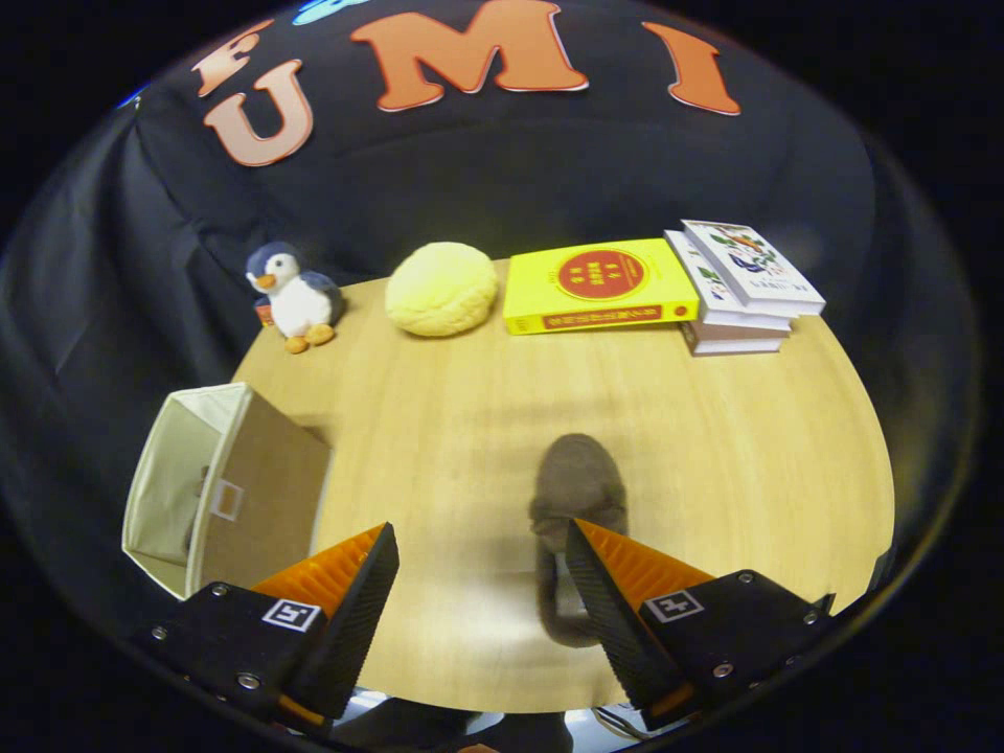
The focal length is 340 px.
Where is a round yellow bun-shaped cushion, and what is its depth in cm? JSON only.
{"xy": [442, 280], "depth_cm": 43.5}
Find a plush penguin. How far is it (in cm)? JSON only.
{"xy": [303, 294], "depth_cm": 51.8}
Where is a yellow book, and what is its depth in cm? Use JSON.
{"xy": [615, 283], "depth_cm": 42.9}
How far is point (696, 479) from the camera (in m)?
0.298
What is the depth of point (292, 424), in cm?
35.2
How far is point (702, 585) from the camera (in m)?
0.067
